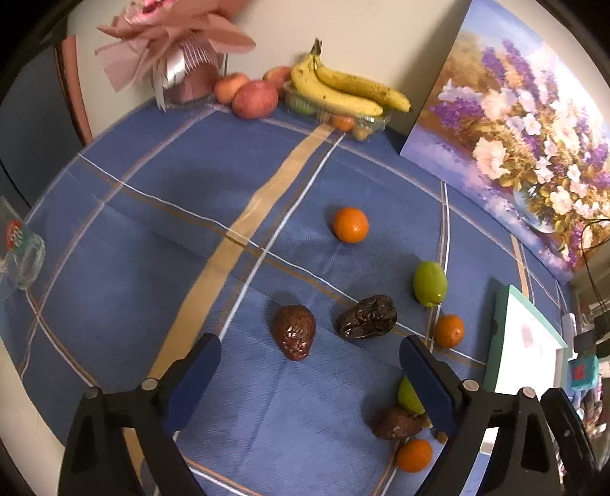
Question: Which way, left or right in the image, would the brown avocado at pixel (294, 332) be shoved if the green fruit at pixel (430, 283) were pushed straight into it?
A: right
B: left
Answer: B

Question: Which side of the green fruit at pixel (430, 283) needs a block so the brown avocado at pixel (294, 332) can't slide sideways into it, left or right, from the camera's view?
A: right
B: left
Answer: B

